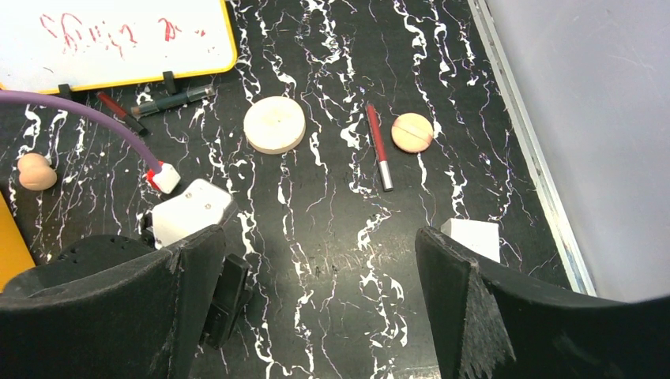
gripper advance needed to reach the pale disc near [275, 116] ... 0.319 m
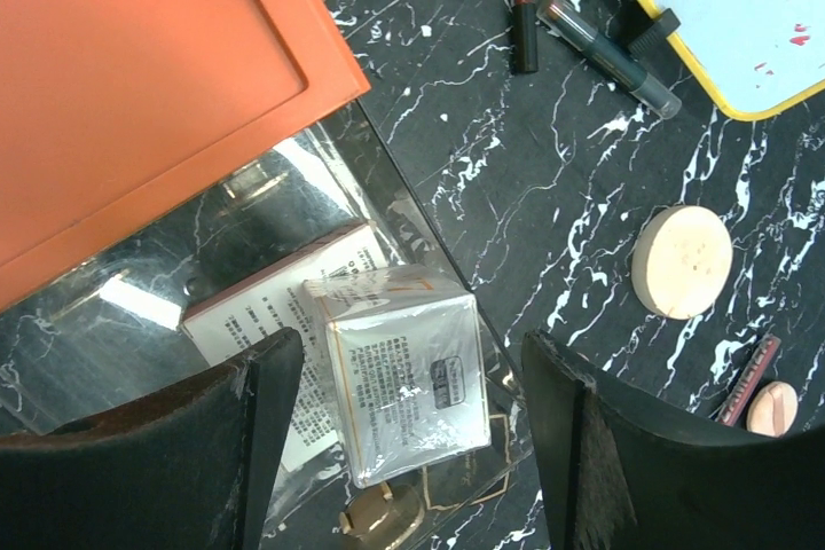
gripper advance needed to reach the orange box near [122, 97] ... 0.027 m
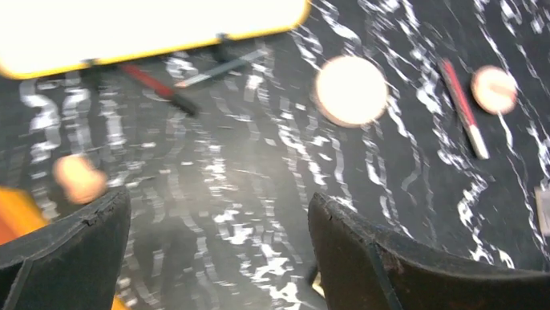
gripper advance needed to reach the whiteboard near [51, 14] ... 0.246 m
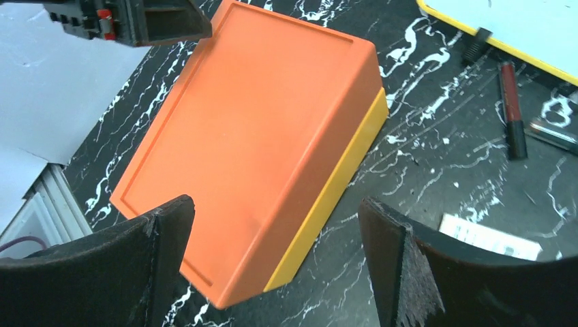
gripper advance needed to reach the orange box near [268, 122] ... 0.099 m
